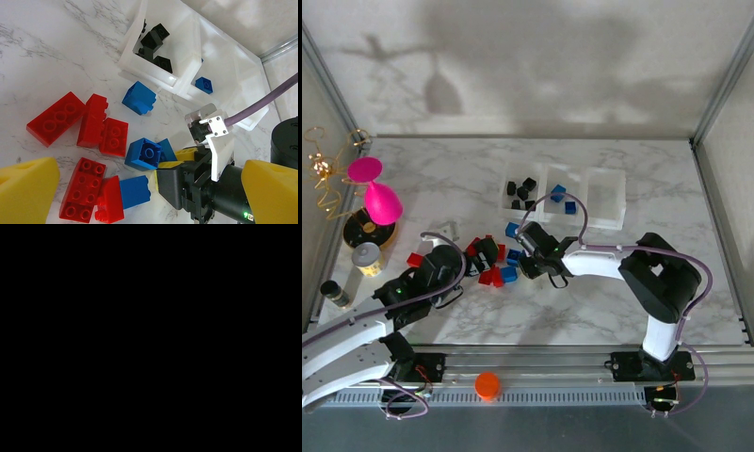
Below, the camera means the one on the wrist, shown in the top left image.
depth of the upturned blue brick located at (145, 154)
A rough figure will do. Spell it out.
Two hundred thirty-eight millimetres
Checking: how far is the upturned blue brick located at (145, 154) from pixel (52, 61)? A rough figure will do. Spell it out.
One hundred eighty-one millimetres
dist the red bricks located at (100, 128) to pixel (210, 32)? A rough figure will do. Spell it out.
Three hundred thirty-five millimetres
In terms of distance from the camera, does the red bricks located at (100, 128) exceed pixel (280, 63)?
No
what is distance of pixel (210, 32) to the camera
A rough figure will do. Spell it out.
Four hundred eight millimetres
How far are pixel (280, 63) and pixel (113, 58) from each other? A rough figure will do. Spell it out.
Seven hundred fifty-four millimetres
